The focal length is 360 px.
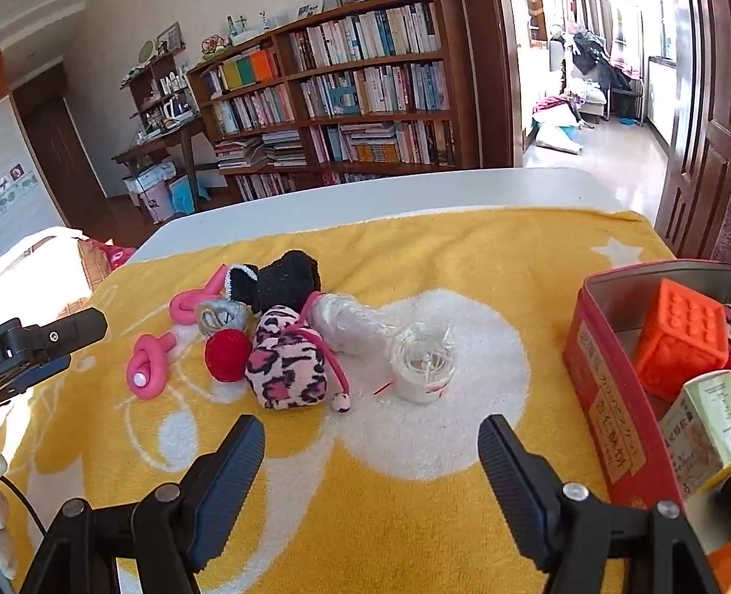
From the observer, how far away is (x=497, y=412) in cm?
19.2

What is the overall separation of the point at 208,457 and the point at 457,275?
0.258 meters

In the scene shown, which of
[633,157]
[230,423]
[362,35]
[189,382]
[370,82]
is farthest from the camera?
[633,157]

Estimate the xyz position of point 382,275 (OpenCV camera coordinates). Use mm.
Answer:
(16, -19, 320)

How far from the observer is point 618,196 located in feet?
5.834

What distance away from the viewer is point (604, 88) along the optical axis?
2839mm

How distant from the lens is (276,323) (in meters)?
0.237

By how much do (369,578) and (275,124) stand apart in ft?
6.510

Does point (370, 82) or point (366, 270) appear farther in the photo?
point (370, 82)

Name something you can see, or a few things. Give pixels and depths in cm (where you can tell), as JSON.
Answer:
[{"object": "leopard-print pouch", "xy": [288, 365], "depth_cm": 20.4}, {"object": "clear plastic bag", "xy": [349, 319]}, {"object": "white spool", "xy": [424, 363], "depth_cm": 18.3}, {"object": "red tin", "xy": [607, 394], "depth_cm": 14.6}]

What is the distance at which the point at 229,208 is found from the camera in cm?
60.0

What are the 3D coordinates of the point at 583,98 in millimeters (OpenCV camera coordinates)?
(2245, -2136, 2784)

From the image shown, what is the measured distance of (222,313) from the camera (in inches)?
10.36

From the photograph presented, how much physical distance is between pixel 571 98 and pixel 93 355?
3.636 meters

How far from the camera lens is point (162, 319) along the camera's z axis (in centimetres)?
34.7

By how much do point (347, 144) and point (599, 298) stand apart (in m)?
1.618

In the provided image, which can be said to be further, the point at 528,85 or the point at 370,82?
the point at 528,85

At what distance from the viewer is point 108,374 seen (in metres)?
0.292
